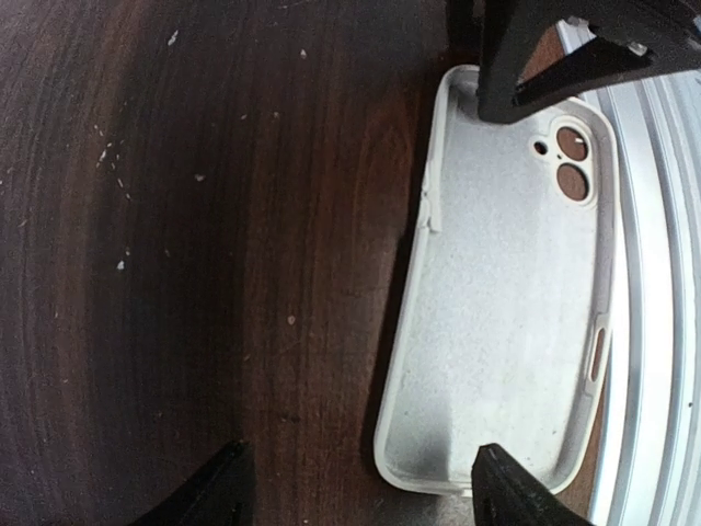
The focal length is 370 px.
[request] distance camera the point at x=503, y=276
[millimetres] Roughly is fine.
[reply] Somewhere near 119mm.
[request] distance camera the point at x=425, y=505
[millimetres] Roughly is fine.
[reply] Somewhere near 111mm.
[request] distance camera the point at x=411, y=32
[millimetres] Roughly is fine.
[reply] Somewhere near 132mm.
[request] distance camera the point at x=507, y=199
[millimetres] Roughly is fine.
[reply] Somewhere near 122mm.
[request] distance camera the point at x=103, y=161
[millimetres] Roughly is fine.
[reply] Somewhere near 121mm.
